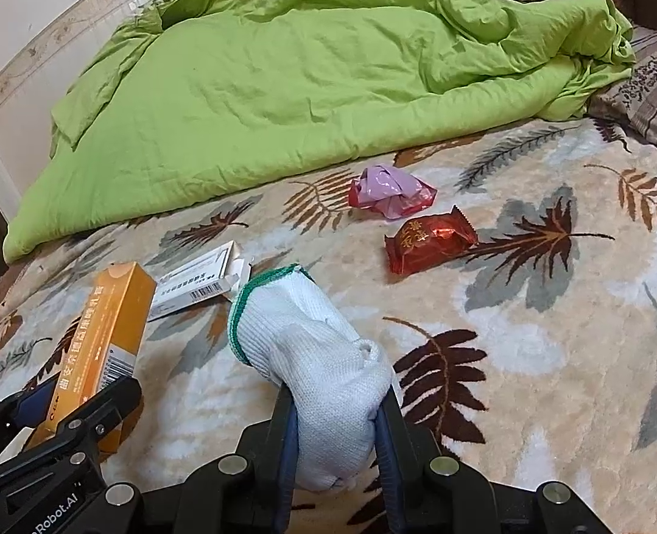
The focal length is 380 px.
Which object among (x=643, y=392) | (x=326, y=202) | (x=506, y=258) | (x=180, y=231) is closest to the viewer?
(x=643, y=392)

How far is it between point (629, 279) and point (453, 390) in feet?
0.527

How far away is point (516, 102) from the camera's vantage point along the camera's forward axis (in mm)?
441

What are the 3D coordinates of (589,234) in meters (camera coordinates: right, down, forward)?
(0.217, -0.031, 0.257)

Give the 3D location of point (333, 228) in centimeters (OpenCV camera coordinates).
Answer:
(0.5, -3.8, 36.6)

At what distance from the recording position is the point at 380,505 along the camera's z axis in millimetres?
146

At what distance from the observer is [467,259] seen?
0.927 ft

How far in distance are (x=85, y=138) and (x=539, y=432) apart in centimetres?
78.6

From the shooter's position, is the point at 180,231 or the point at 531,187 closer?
the point at 531,187

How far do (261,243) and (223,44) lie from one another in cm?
47.1

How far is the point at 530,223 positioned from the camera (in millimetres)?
293

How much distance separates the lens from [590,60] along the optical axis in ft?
1.332

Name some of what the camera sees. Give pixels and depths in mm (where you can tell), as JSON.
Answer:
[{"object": "red candy wrapper", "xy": [428, 241], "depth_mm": 274}, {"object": "crumpled pink-red wrapper", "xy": [386, 192], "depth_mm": 319}, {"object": "green cuff", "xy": [237, 314]}]

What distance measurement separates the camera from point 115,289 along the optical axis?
18.6 cm

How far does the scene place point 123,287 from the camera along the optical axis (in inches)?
7.20

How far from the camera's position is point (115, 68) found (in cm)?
57.1

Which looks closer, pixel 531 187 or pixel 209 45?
pixel 531 187

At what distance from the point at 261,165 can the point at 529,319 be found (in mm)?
406
